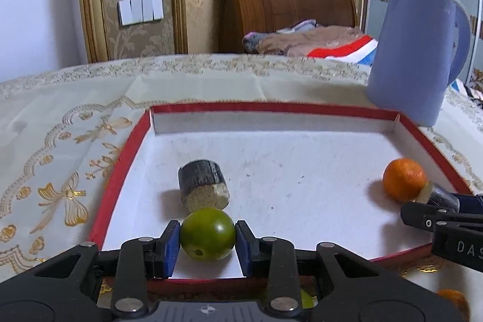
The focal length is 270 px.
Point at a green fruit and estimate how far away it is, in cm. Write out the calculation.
Position in the image: (207, 234)
Endpoints: (208, 208), (208, 261)
Apparent size = 261 - 208 = 53 px
Physical size ≈ 2.9 cm
Distance = focal length · physical size / apparent size = 270 · 2.9 / 53 = 14.8 cm
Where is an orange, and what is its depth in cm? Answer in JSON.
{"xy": [404, 180], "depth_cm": 17.9}
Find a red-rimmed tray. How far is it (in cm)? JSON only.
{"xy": [125, 172], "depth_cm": 20.3}
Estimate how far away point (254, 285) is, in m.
0.126
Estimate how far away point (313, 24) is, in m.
1.358
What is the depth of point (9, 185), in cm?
22.3
